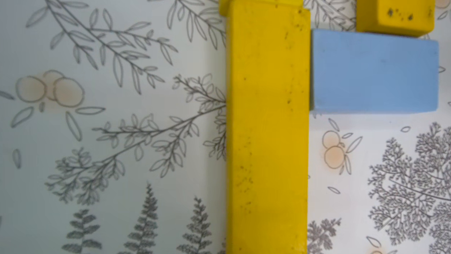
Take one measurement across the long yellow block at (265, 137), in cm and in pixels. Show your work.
Physical size ≈ 3.0 cm
Opposite edges: (227, 137), (308, 138)
Apparent size = √((308 - 227)² + (138 - 137)²) = 81 px
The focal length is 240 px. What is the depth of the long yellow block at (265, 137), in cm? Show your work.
Distance = focal length · physical size / apparent size = 240 · 3.0 / 81 = 8.9 cm
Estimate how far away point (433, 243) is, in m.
0.128
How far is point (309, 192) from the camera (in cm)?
10.8
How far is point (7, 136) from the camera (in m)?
0.079
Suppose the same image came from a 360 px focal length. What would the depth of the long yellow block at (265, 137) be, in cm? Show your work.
Distance = focal length · physical size / apparent size = 360 · 3.0 / 81 = 13.3 cm
